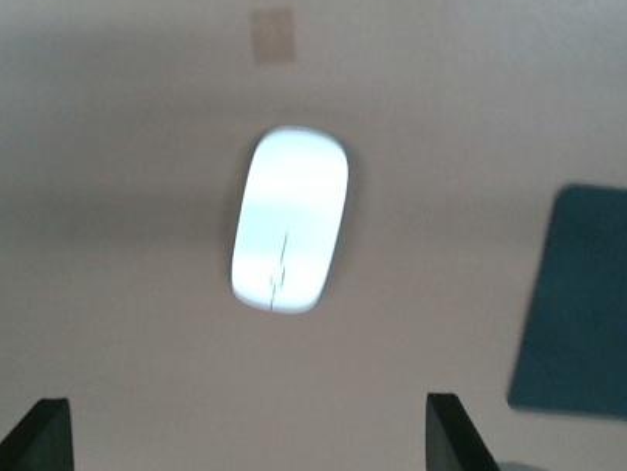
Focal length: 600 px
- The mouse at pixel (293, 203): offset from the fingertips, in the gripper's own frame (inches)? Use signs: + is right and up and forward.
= 0.5, 1.2, 7.6
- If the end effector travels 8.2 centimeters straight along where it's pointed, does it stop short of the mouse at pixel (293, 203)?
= yes
